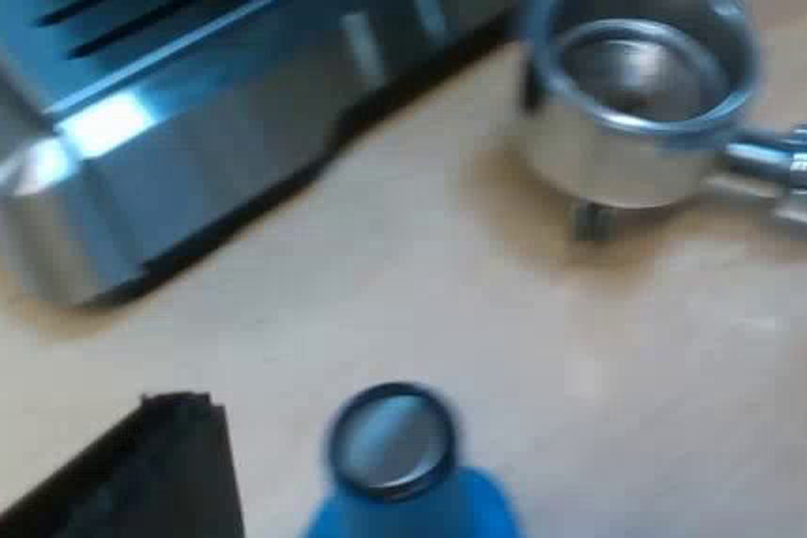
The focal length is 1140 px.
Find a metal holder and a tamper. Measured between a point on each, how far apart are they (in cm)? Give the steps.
Metal holder: pixel (644, 87), depth ~ 30.2 cm
Tamper: pixel (403, 510), depth ~ 20.3 cm
Difference in the image plane ~ 10.0 cm
Depth difference = 30.2 - 20.3 = 9.9 cm
Straight-line distance = sqrt(difference in the image plane**2 + depth difference**2) = sqrt(10.0**2 + 9.9**2) = 14.1 cm
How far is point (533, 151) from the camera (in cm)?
28.9
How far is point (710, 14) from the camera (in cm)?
29.8
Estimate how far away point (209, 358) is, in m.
0.30
